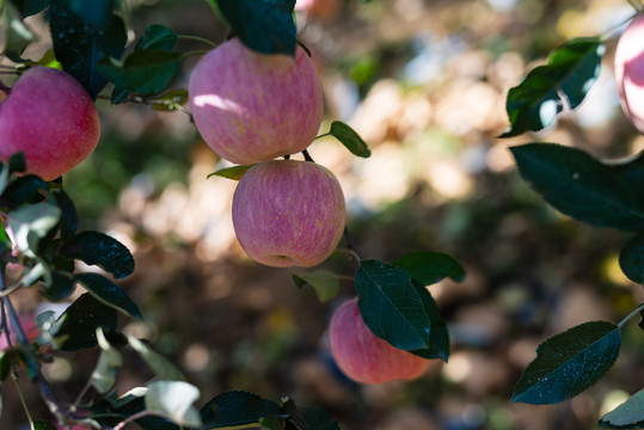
Let's figure out how wide the apple near (x=256, y=103) is. Report lengths in centimetres. Use a full sentence. Answer: The breadth of the apple near (x=256, y=103) is about 7.9 cm.
Any idea how wide the green leaf near (x=569, y=363) is (centimetres)? Use a full sentence. Answer: A gripper closing on the green leaf near (x=569, y=363) needs an opening of about 3.8 cm.
how long is the thing, the green leaf near (x=569, y=363)
Report lengths in centimetres. Use a full sentence. Answer: The length of the green leaf near (x=569, y=363) is about 7.9 cm.
